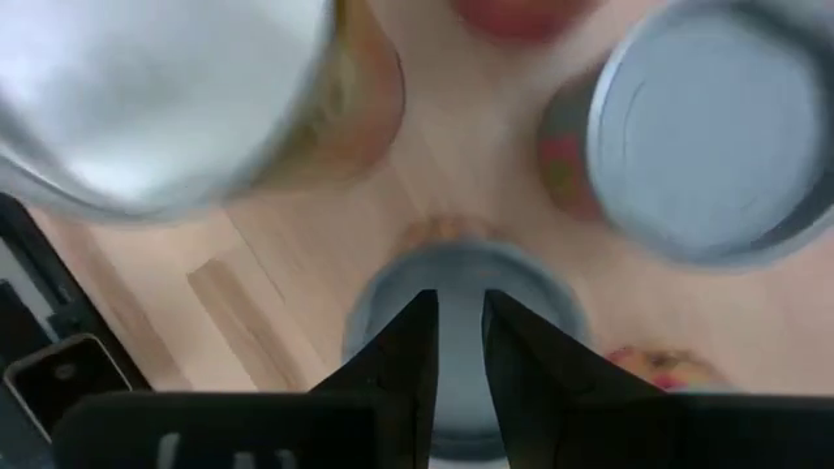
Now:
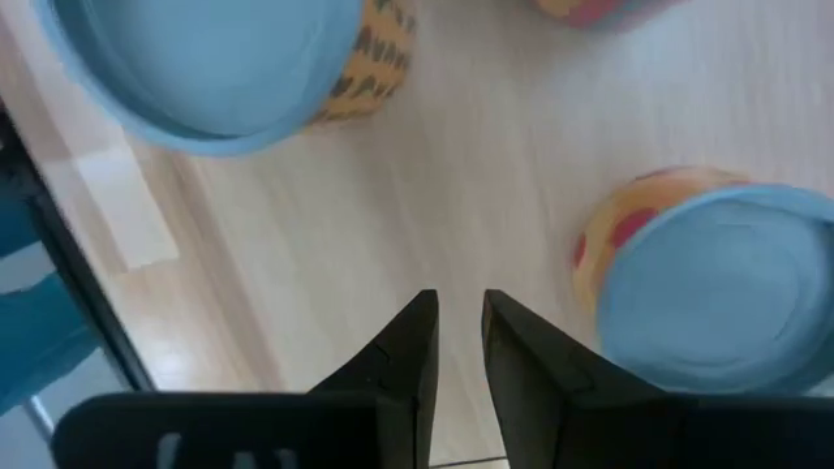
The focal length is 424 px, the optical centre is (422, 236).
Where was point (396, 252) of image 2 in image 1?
hidden
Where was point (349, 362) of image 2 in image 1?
on the gripper
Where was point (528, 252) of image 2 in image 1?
hidden
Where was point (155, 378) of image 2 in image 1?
out of view
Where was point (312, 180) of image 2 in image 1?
hidden
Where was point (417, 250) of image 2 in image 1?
hidden
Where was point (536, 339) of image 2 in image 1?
on the gripper
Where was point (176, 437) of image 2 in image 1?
on the gripper
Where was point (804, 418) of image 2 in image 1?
on the gripper
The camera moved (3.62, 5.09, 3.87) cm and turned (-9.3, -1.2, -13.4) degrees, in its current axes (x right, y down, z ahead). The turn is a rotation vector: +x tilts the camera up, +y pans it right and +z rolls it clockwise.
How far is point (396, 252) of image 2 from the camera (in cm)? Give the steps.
In image 1: hidden, so can't triangulate
Depth ≈ 18.7 cm
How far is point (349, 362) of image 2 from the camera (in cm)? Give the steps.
In image 1: it moves with the camera, so can't triangulate
Depth ≈ 6.8 cm
